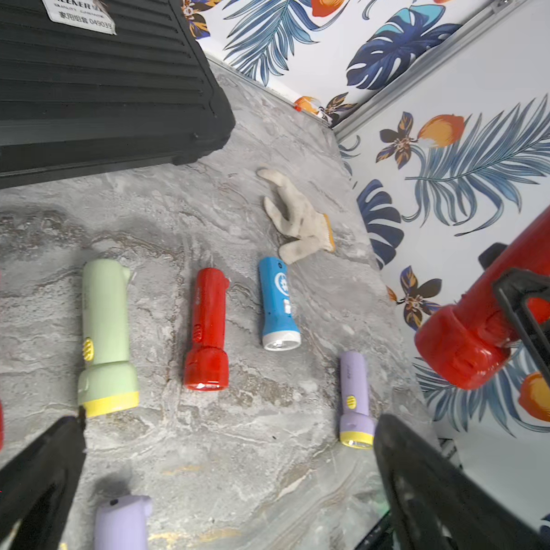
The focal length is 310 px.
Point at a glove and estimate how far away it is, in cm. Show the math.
Pixel: (308, 226)
Endpoints: (284, 175), (309, 254)
Apparent span = sqrt((309 - 284)^2 + (254 - 175)^2) = 83 px
Actual span: about 13.2 cm
Distance from the camera = focal length * actual span / apparent span = 310 * 13.2 / 83 = 49.3 cm
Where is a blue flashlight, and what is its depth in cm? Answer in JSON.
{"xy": [280, 337], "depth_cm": 37.1}
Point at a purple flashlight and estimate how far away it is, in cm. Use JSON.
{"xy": [357, 425], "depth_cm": 40.7}
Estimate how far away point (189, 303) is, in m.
0.35
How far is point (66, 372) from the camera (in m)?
0.26
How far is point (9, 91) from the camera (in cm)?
22.8
